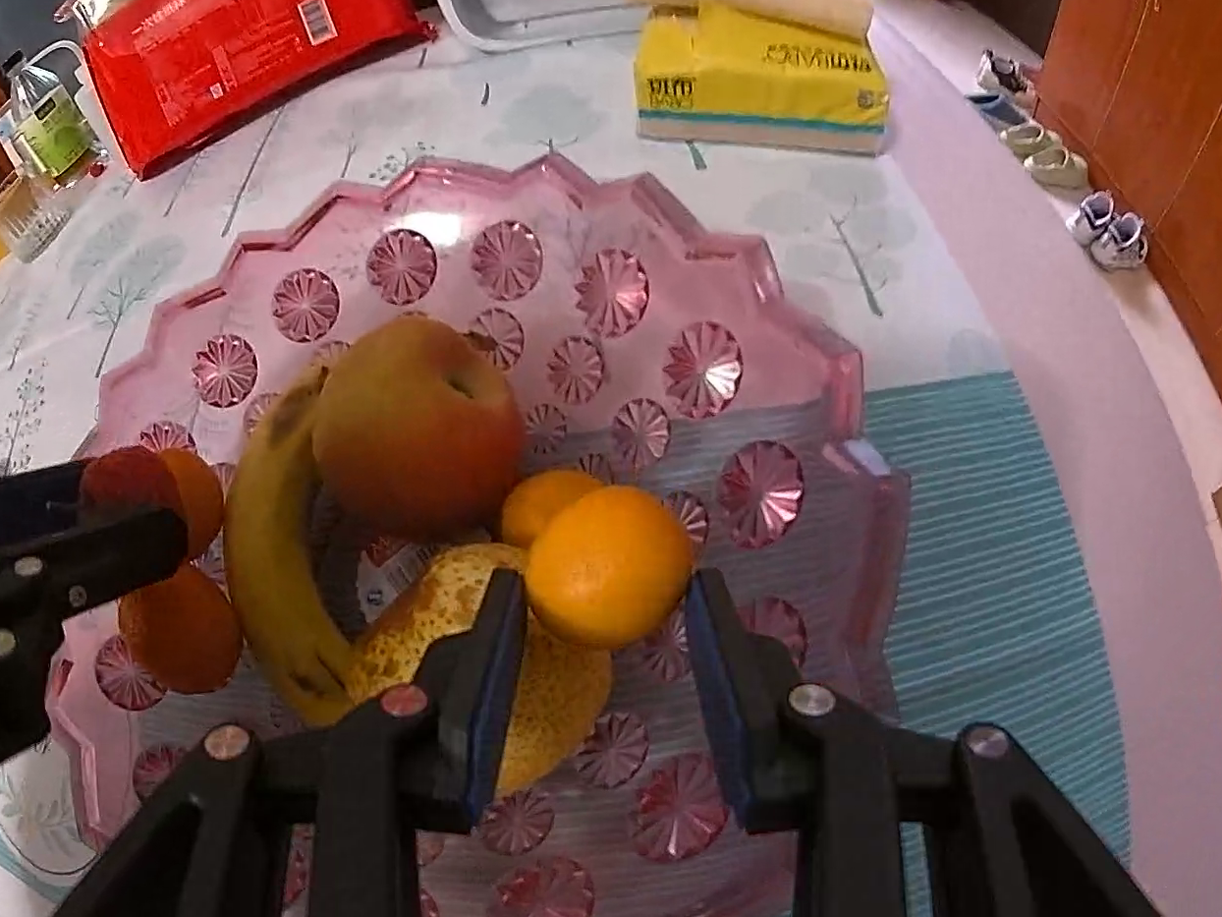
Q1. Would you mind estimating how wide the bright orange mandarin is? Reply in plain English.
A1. Probably around 3.0 cm.

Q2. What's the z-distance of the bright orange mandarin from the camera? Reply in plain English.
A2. I'd estimate 10.9 cm.

